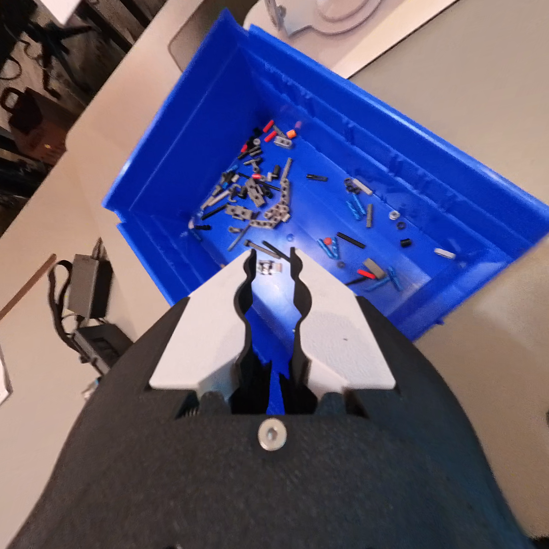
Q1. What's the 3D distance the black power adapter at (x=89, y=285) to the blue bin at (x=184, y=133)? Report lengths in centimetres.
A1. 30.7 centimetres

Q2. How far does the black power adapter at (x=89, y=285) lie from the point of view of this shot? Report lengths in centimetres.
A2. 38.4 centimetres

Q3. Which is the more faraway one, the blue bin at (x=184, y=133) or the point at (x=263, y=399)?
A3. the blue bin at (x=184, y=133)

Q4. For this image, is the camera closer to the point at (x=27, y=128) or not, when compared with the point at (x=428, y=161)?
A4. no

